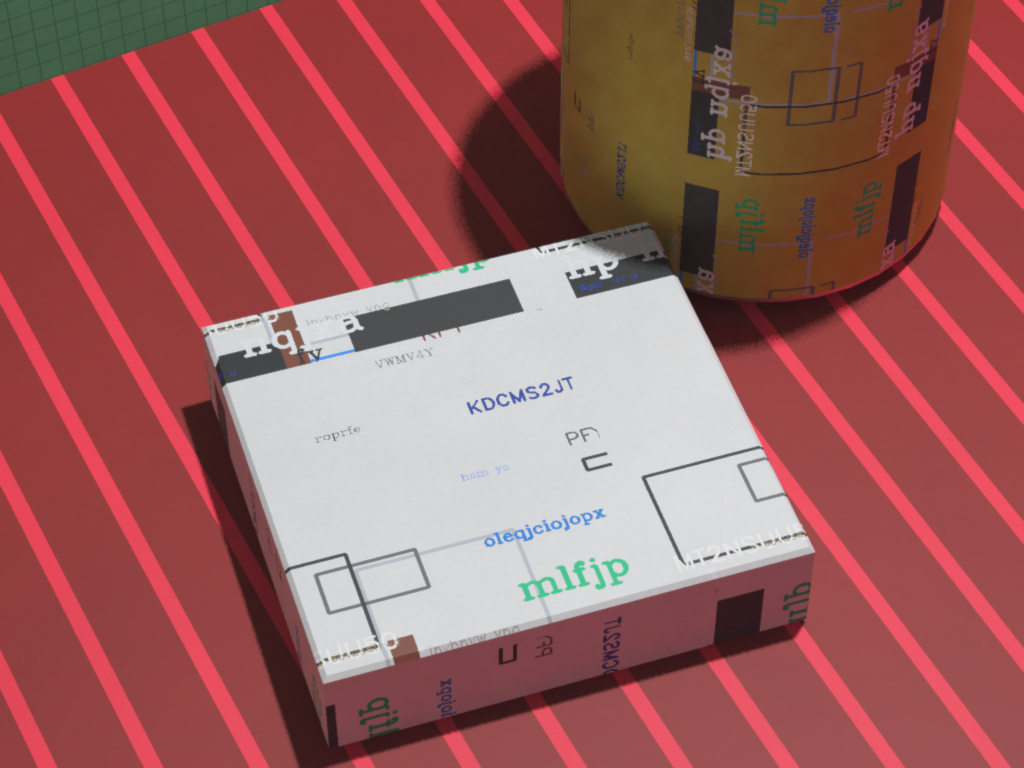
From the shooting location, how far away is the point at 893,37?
46.3 cm

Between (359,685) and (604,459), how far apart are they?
5.9 centimetres

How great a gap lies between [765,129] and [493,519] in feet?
0.273

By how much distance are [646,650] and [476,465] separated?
0.042m

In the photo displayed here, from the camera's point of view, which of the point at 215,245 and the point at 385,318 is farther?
the point at 215,245

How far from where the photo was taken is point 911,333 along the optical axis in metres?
0.507

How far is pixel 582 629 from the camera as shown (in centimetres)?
44.4

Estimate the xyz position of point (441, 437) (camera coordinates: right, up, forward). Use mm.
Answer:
(-12, -9, 464)

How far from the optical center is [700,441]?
46.4 centimetres

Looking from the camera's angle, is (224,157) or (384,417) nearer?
(384,417)

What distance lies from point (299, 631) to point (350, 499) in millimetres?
24

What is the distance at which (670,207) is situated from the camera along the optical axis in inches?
19.45

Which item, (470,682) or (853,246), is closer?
(470,682)

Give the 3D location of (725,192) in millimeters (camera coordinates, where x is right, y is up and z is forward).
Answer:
(38, 34, 486)

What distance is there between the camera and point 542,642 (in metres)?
0.444

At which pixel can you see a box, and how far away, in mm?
[501,481], 458 mm

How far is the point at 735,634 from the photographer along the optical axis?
46.0cm

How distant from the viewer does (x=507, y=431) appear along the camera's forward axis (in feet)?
1.526
